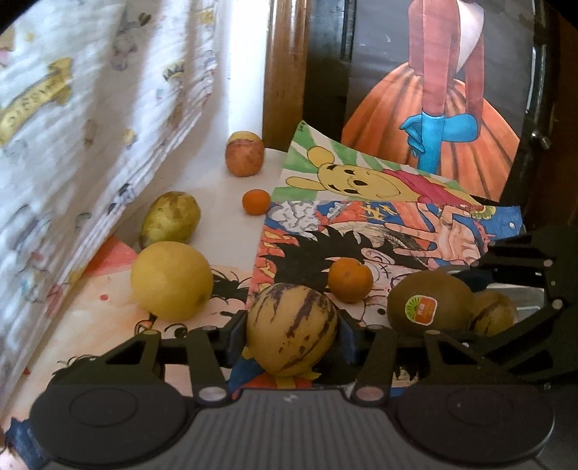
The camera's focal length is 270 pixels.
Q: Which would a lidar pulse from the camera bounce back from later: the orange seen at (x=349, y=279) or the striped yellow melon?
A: The orange.
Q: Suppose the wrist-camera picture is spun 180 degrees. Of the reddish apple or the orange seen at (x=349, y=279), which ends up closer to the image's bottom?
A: The reddish apple.
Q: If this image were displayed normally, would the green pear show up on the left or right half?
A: Left.
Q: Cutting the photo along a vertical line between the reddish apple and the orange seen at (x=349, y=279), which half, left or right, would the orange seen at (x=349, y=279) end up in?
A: Right.
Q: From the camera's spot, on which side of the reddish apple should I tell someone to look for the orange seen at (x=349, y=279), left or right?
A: Right.
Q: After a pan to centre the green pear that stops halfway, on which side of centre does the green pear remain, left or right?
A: Left.
